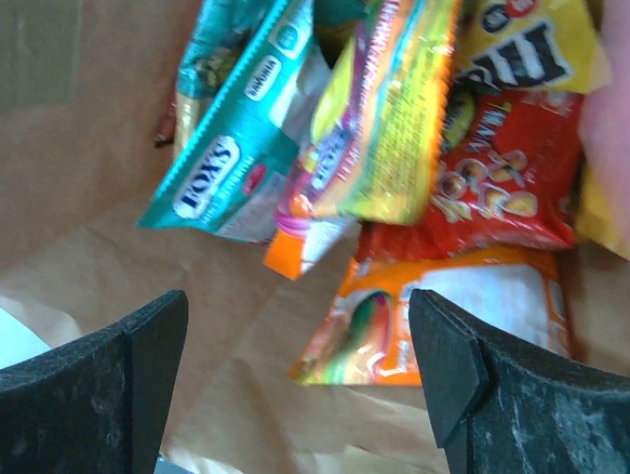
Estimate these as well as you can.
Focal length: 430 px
What's the distance to pixel [496, 5] from the camera position?
A: 8.2 cm B: 34.0 cm C: 4.0 cm D: 16.7 cm
Answer:
D
Which of these two is further from the camera: pixel [510, 458], pixel [582, 284]?
A: pixel [582, 284] B: pixel [510, 458]
Answer:
A
Camera distance of pixel [31, 372]?
A: 14.5 cm B: 4.2 cm C: 7.8 cm D: 26.9 cm
Answer:
C
What depth would a depth sensor at the camera report for pixel [295, 89]?
A: 20.5 cm B: 14.0 cm C: 43.8 cm D: 30.0 cm
Answer:
A
How far from pixel [496, 5] is pixel [582, 284]?
A: 24.7 cm B: 7.7 cm C: 13.8 cm
Answer:
C
From where this photo was taken, how far away is pixel [165, 305]?
A: 8.7 cm B: 12.7 cm C: 18.5 cm
Answer:
B
Compute the depth of pixel [563, 143] in camera coordinates.
A: 9.8 cm B: 5.2 cm C: 18.5 cm
Answer:
C
